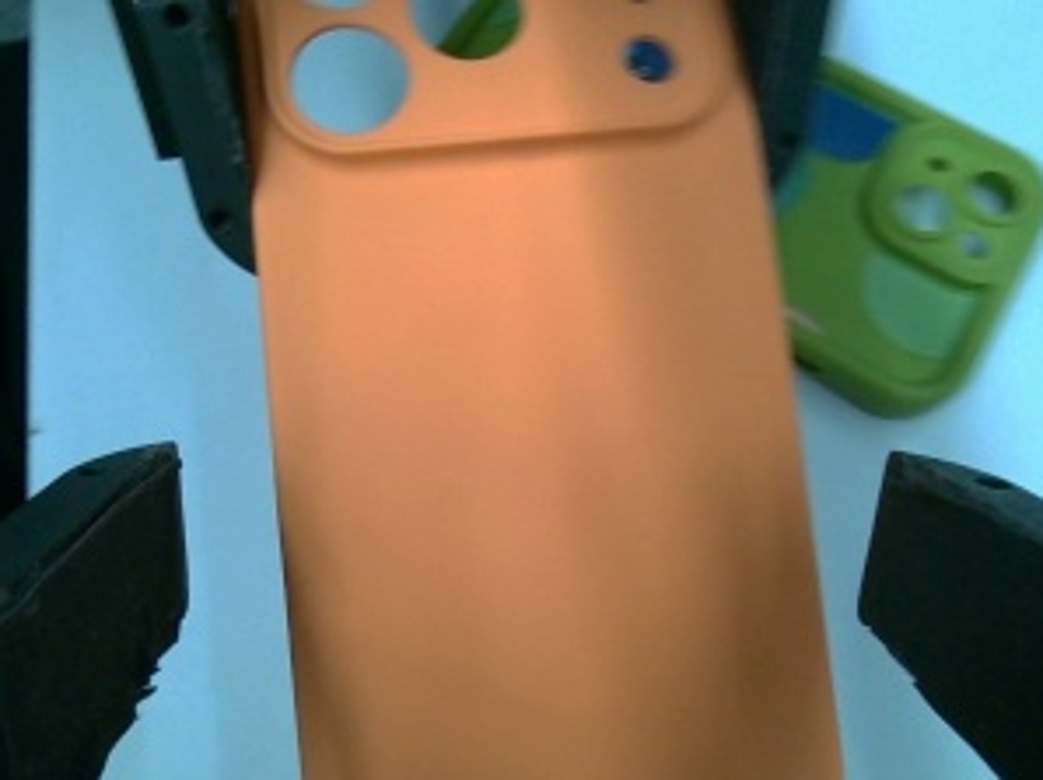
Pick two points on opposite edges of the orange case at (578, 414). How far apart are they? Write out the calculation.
True span ≈ 8.0 cm
Opposite edges: (274, 442), (793, 395)
Span in the image = √((793 − 274)² + (442 − 395)²) = 521 px
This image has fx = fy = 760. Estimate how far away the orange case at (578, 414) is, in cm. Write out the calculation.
Depth = focal length × true span ÷ span in the image = 760 × 8.0 ÷ 521 = 11.7 cm
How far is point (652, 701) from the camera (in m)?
0.108
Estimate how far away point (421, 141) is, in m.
0.116
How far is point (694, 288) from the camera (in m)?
0.119
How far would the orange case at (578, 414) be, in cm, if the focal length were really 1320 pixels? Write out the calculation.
Depth = focal length × true span ÷ span in the image = 1320 × 8.0 ÷ 521 = 20.3 cm
